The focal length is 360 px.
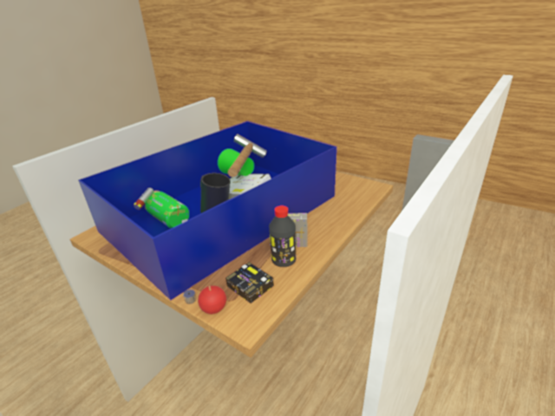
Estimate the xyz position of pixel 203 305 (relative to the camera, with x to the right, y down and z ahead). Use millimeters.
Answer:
(-150, 198, 723)

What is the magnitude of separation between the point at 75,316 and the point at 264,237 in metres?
1.607

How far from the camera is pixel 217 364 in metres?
1.702

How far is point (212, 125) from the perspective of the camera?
1.530m

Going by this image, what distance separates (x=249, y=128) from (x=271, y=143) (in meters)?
0.119

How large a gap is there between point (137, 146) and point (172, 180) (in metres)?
0.228

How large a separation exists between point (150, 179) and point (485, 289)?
1.902 meters

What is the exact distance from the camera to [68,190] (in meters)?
1.102

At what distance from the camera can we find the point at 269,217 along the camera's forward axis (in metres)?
0.940

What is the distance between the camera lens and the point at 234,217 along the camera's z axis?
84.5 cm

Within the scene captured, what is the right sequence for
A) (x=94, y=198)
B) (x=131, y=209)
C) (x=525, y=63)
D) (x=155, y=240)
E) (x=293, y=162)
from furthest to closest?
(x=525, y=63) → (x=293, y=162) → (x=131, y=209) → (x=94, y=198) → (x=155, y=240)

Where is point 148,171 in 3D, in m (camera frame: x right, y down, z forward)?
(-0.390, -0.112, 1.081)

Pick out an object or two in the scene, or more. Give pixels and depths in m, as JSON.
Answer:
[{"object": "hammer", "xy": [244, 154], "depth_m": 1.048}, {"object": "mug", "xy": [213, 193], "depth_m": 0.959}, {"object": "box", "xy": [250, 282], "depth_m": 0.785}]

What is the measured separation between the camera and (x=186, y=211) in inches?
39.95

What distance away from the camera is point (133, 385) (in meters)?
1.564

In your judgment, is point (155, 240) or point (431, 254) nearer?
point (431, 254)

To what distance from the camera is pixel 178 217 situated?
100.3 cm
